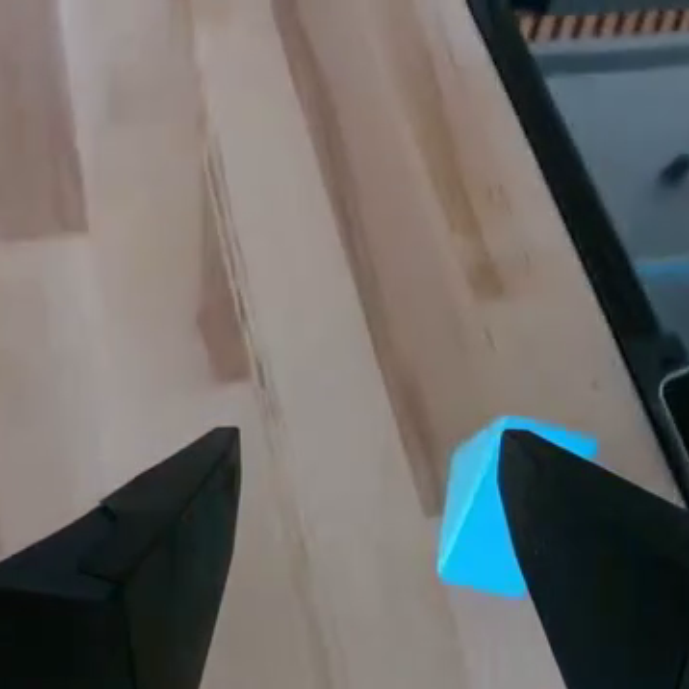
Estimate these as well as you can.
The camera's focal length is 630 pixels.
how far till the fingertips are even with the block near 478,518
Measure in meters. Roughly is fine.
0.06 meters
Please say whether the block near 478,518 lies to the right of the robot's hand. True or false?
true
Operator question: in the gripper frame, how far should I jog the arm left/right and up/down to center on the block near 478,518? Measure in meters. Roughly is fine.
right by 0.04 meters, then down by 0.05 meters
